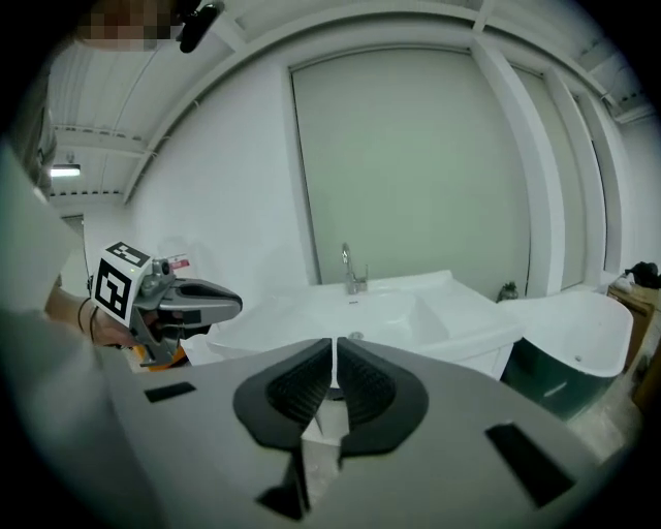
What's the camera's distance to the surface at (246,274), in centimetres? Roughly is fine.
That's 101 cm.
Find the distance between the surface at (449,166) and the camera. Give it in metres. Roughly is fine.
0.72 m.
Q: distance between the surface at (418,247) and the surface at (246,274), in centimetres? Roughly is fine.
114 cm
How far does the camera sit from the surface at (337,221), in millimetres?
Somewhere near 935 mm.
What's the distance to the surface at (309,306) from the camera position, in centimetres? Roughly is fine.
Roughly 78 cm from the viewpoint.
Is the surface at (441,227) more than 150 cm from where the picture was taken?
no
